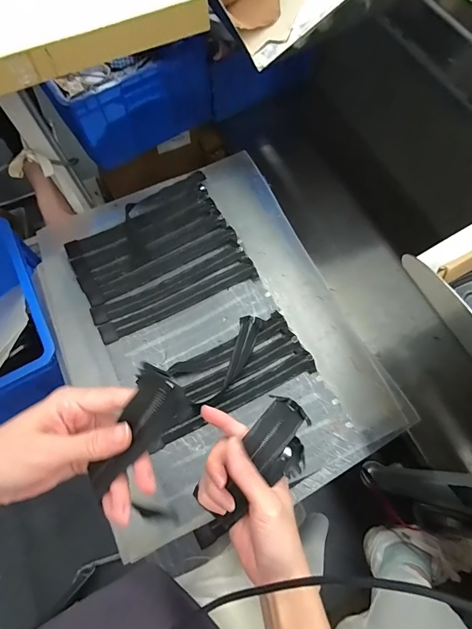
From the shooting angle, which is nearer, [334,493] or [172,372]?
[172,372]

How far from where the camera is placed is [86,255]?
26.65 inches

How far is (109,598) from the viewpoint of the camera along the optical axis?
40.8 centimetres

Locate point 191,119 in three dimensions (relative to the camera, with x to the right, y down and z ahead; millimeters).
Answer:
(-122, -534, 969)

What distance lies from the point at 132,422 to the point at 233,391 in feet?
1.148

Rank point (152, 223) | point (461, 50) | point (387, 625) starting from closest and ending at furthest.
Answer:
point (387, 625)
point (152, 223)
point (461, 50)

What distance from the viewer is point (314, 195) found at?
0.901 meters

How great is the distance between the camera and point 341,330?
0.589m

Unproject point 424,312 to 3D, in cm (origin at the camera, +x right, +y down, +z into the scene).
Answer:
(38.5, -0.3, 72.0)

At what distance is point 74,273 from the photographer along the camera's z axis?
0.662m

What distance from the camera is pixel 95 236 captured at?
693mm

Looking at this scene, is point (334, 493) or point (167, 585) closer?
point (167, 585)

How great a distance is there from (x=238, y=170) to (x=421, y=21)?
3.663 feet

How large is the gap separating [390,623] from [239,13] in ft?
2.744

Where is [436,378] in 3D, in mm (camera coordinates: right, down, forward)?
(406, 130, 717)

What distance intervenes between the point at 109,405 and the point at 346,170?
0.817m

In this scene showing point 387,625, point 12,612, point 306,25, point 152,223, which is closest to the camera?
point 387,625

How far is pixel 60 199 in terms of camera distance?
0.748 metres

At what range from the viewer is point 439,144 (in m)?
1.193

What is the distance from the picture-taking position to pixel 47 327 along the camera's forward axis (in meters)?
0.657

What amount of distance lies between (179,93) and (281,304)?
627 mm

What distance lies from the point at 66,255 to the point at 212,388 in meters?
0.387

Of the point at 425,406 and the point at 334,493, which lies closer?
the point at 425,406
